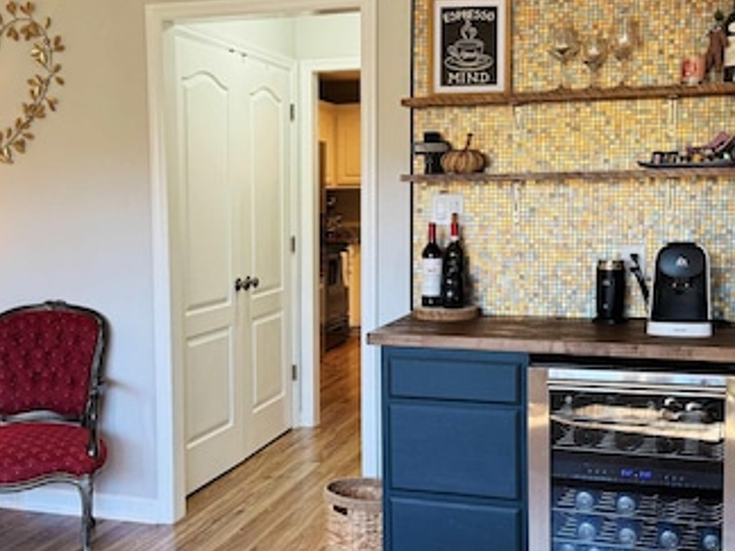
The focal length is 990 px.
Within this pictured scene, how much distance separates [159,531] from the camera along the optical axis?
4.09 metres

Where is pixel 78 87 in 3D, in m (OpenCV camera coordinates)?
(-1.22, -0.80, 4.12)

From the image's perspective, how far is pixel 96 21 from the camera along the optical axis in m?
4.07

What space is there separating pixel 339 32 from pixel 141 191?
6.77ft

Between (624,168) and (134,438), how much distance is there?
2.26m

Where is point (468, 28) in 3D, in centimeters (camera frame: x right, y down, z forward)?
(36, -89, 366)

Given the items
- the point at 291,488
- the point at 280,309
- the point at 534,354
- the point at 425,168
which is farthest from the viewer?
the point at 280,309

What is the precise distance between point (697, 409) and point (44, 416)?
264cm

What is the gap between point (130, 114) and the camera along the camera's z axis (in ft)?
13.4

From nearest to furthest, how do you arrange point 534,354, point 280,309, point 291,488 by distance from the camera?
point 534,354, point 291,488, point 280,309

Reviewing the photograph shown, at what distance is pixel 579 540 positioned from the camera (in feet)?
10.1

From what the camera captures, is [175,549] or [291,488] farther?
[291,488]

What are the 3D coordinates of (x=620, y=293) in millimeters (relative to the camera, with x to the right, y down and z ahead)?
(863, 63, 3498)

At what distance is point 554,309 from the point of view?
12.0 ft

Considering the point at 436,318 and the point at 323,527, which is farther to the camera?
the point at 323,527

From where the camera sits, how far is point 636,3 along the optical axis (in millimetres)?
3522

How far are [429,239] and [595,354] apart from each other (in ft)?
2.89

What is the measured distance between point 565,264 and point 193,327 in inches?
68.8

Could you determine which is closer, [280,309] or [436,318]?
[436,318]

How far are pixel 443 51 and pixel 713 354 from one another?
1.47 meters

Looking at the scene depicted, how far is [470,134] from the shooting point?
3695mm

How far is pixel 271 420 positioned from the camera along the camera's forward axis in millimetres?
5511

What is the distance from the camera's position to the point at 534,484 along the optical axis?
3.09m
